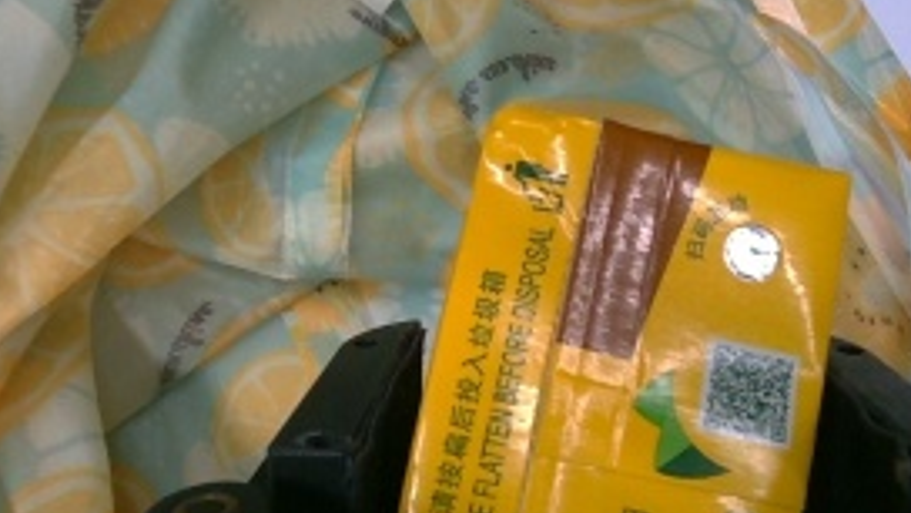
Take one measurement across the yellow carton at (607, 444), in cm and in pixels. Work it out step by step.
Real span ~ 3.7 cm
Opposite edges: (424, 408), (805, 484)
Span in pixels = sqrt((805 - 424)**2 + (484 - 408)**2) = 389 px
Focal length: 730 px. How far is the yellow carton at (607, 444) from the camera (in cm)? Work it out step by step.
Depth = focal length * real span / span in pixels = 730 * 3.7 / 389 = 6.9 cm
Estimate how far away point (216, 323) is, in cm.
16.2
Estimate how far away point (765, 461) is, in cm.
7.1
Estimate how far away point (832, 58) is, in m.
0.165
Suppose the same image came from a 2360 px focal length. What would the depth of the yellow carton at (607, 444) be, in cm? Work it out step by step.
Depth = focal length * real span / span in pixels = 2360 * 3.7 / 389 = 22.4 cm
